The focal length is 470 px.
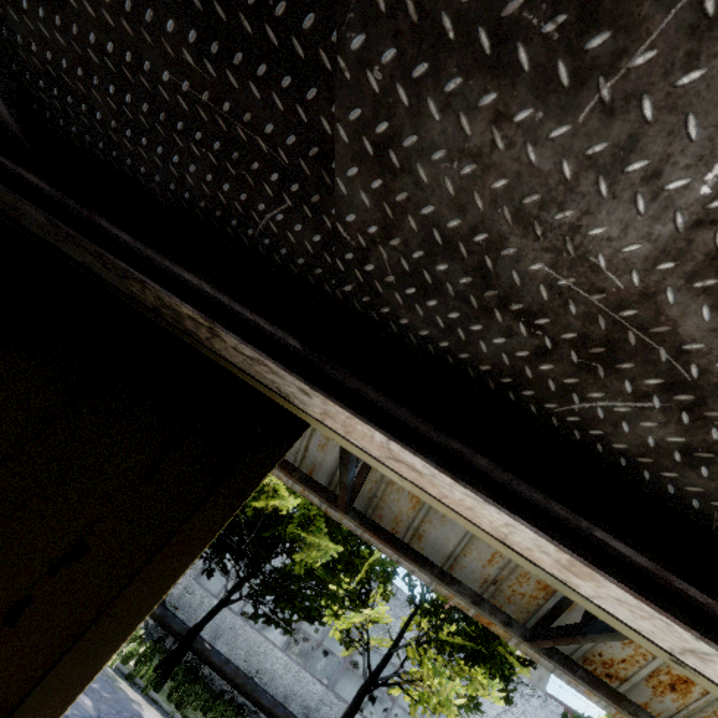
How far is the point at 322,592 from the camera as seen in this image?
15394mm

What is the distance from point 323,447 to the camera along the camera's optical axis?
3.25m

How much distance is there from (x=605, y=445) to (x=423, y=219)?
2.42 feet

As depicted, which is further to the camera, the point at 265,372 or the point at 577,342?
the point at 265,372

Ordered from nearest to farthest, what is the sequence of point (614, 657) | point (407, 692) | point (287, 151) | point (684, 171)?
point (684, 171)
point (287, 151)
point (614, 657)
point (407, 692)

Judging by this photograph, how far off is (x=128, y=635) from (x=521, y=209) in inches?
68.7

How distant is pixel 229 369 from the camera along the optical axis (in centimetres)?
214

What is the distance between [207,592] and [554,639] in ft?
75.0

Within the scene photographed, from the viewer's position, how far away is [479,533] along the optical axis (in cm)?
175

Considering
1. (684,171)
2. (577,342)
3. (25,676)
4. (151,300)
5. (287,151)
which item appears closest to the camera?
(684,171)

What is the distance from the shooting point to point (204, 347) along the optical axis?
83.8 inches

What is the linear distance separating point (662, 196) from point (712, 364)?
35cm

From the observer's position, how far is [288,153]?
1174 millimetres

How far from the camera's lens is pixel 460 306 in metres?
1.16

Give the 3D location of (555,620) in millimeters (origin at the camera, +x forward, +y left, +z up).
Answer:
(2696, -1206, -1606)

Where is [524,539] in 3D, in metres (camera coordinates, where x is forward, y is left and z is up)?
(1.57, -0.58, -0.64)

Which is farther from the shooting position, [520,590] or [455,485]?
[520,590]

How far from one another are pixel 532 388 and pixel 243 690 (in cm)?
2158

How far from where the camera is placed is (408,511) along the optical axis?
3.06m

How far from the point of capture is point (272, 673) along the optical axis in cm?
1976

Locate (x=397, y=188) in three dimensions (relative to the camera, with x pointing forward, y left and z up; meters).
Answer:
(1.04, -0.08, 0.36)

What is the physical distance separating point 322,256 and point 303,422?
0.87m

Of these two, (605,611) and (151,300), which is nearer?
(605,611)
